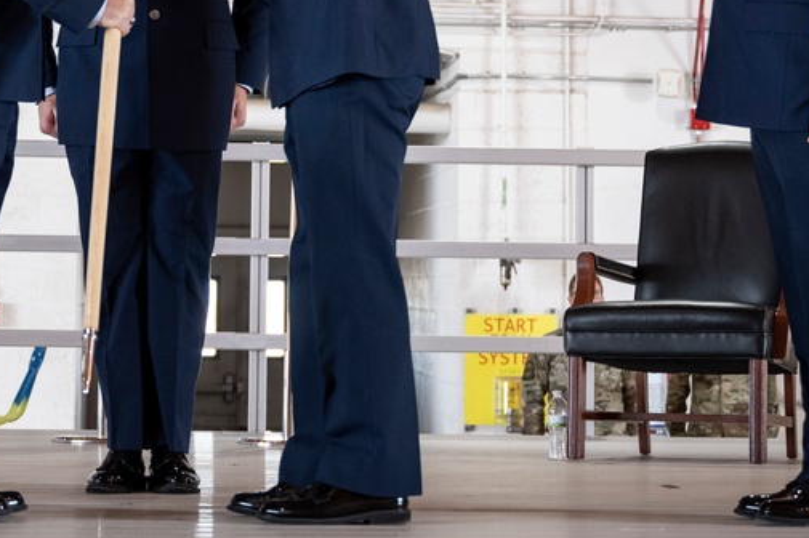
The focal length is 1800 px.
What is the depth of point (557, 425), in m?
5.34
